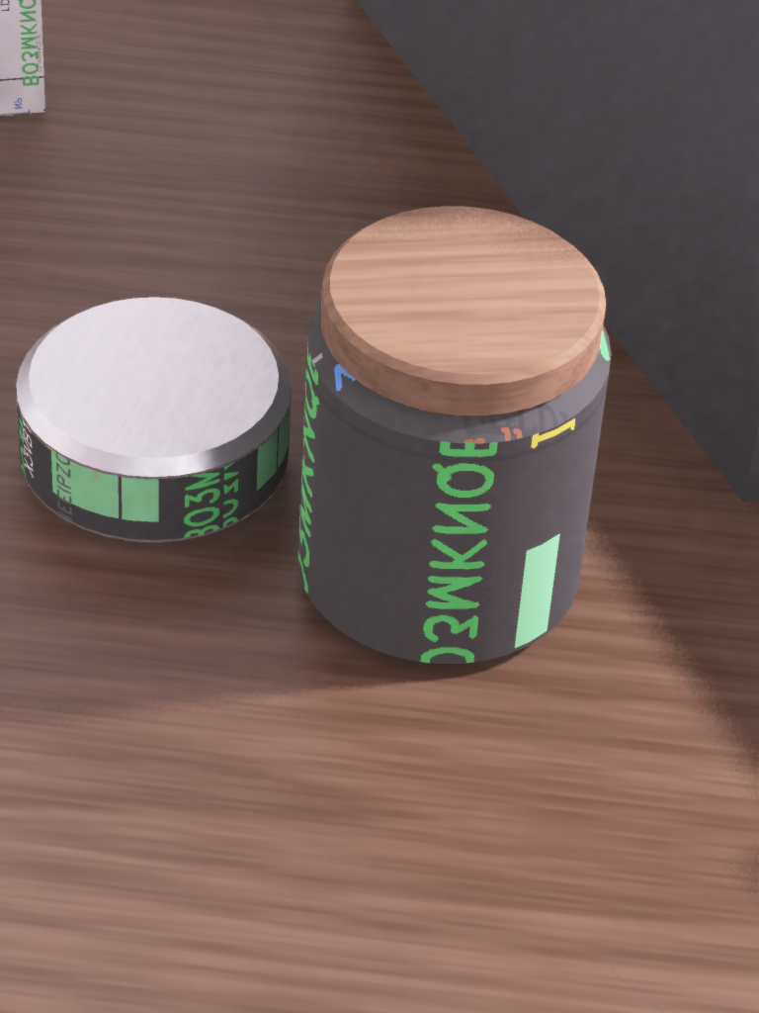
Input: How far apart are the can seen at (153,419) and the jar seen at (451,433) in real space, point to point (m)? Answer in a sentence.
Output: Taking depth into account, the can seen at (153,419) and the jar seen at (451,433) are 0.124 meters apart.
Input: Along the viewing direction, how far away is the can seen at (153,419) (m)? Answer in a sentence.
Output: Along the camera's viewing axis, the can seen at (153,419) is 0.817 meters out.
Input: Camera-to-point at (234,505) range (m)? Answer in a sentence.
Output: From the lens, the point at (234,505) is about 0.825 meters away.
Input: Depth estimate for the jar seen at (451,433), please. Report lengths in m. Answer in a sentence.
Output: The image puts the jar seen at (451,433) at a depth of 0.730 meters.
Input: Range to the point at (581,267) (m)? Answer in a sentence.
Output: Judging by eye, the point at (581,267) is 0.757 meters from the camera.
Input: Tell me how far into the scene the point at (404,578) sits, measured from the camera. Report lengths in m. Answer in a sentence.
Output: From the viewpoint of this photo, the point at (404,578) is 0.767 meters away.
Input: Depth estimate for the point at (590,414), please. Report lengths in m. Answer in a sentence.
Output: From where the picture was taken, the point at (590,414) is about 0.749 meters away.
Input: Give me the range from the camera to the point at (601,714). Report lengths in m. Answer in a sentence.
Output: The distance from the camera to the point at (601,714) is 0.785 meters.
